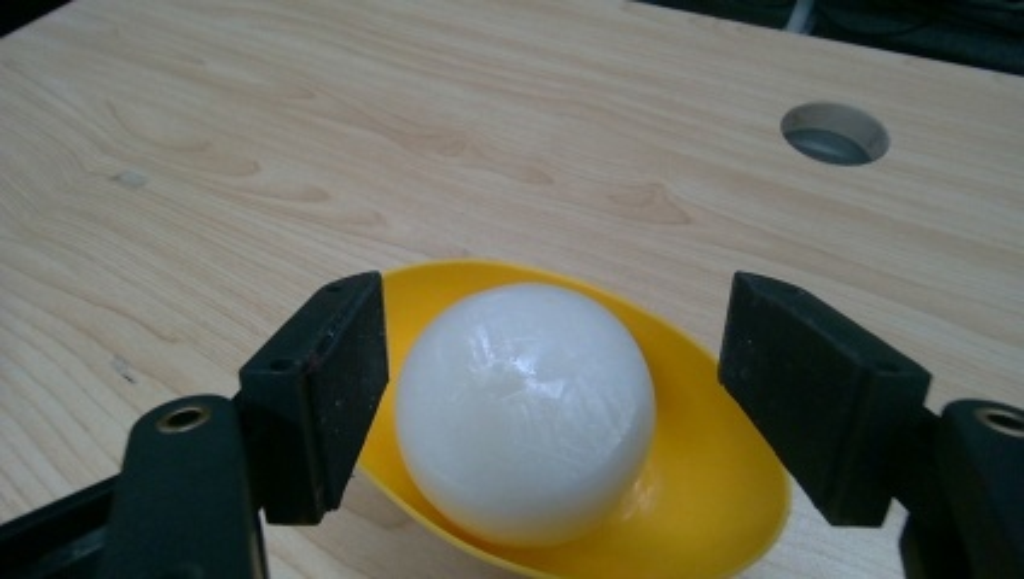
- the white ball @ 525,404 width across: 6.2 cm
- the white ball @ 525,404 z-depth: 12.1 cm
